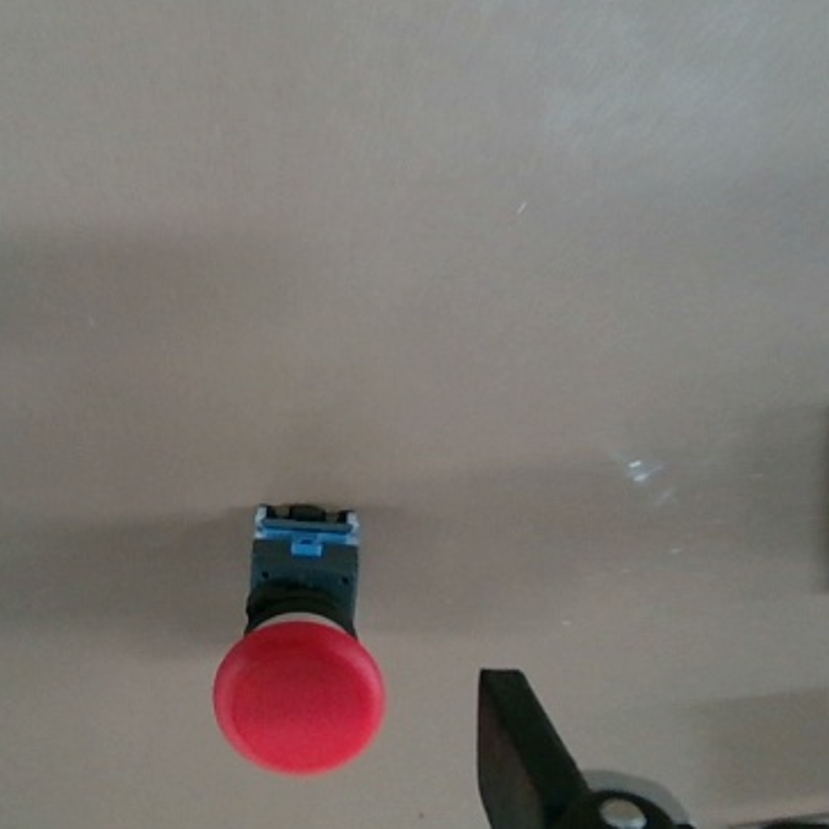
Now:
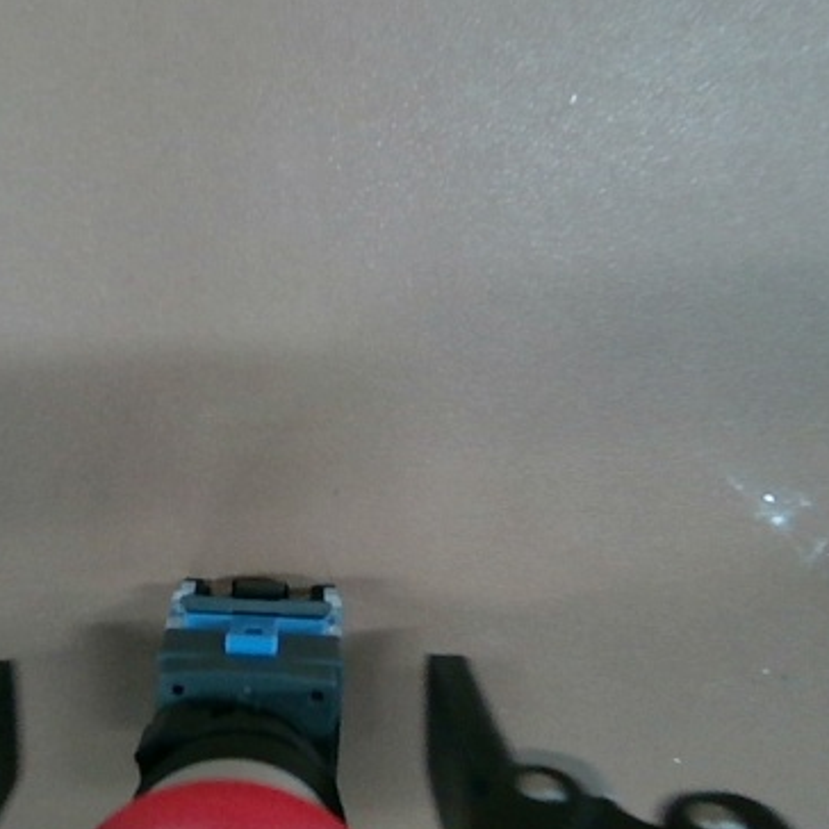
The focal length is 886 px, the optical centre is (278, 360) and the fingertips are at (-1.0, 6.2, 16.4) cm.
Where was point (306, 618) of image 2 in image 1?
[336, 533]
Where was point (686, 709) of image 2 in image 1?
[572, 592]
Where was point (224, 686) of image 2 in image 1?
[291, 573]
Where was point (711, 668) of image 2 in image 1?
[591, 566]
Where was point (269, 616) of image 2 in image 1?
[314, 531]
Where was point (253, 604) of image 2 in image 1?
[304, 524]
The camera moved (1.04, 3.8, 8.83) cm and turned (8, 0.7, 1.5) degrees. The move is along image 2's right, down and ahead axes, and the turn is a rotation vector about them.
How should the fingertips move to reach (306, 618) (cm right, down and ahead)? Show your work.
Same point in image 1: (336, 533)
Lens distortion: small
Without the rotation = (336, 533) rotated by (-8, -0.7, -1.5) degrees = (333, 664)
Shift in y = 664 − 618 = 46 px
Pixels from centre = 664 − 360 = 304 px
Depth = (focal length × move down − pixels from centre × move ahead) / shift = (886 × 3.8 − 304 × 8.83) / 46 = (3366.8 − 2684.32) / 46 = 682.48 / 46 = 14.8 cm
Right of the camera = (x − centre x) × depth / focal length = (306 − 278) × 14.8 / 886 = 0.5 cm
Down from the camera = (y − centre y) × depth / focal length = (618 − 360) × 14.8 / 886 = 4.3 cm
From the fingertips = (right, down, depth) − fingertips = (0.5, 4.3, 14.8) − (-1.0, 6.2, 16.4) = (1.5, -1.9, -1.6) cm
If I closed now, would that point be between the fingertips? no
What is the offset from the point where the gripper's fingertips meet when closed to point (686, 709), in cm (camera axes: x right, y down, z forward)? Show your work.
Same point in image 1: (572, 592)
Lens distortion: small
Without the rotation = (572, 592) rotated by (-8, -0.7, -1.5) degrees = (582, 721)
Shift in x = 582 − 686 = -104 px
Pixels from centre = 582 − 278 = 304 px
Depth = (focal length × move right − pixels from centre × move ahead) / shift = (886 × 1.04 − 304 × 8.83) / (-104) = (921.44 − 2684.32) / (-104) = -1762.88 / (-104) = 17.0 cm
Right of the camera = (x − centre x) × depth / focal length = (686 − 278) × 17.0 / 886 = 7.8 cm
Down from the camera = (y − centre y) × depth / focal length = (709 − 360) × 17.0 / 886 = 6.7 cm
From the fingertips = (right, down, depth) − fingertips = (7.8, 6.7, 17.0) − (-1.0, 6.2, 16.4) = (8.8, 0.5, 0.6) cm
If I closed now, would that point be between the fingertips? no
